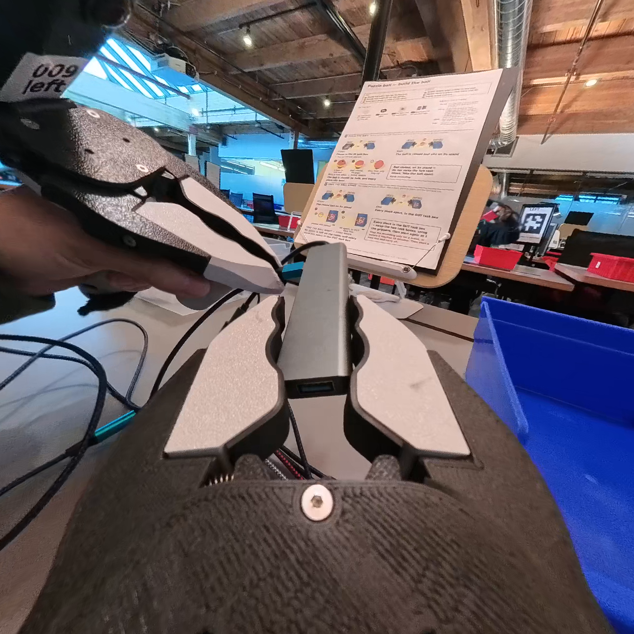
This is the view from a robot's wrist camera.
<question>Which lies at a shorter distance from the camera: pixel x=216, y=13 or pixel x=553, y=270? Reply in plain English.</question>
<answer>It's pixel x=553, y=270.</answer>
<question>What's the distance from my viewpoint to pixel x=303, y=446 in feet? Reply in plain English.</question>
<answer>I'd estimate 0.7 ft.</answer>
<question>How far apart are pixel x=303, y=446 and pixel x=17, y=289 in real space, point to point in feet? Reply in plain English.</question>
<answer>Estimated: 0.7 ft.</answer>
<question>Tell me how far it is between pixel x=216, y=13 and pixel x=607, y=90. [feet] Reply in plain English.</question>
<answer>Around 19.9 ft.</answer>
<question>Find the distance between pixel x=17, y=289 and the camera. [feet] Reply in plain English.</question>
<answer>Pixel x=17, y=289 sits about 0.5 ft away.</answer>
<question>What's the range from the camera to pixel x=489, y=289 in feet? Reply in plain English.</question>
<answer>5.2 ft or so.</answer>
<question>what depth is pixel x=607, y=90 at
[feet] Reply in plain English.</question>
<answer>Approximately 13.9 ft.</answer>
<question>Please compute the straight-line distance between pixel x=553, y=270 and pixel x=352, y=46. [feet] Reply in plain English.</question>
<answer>About 13.0 ft.</answer>
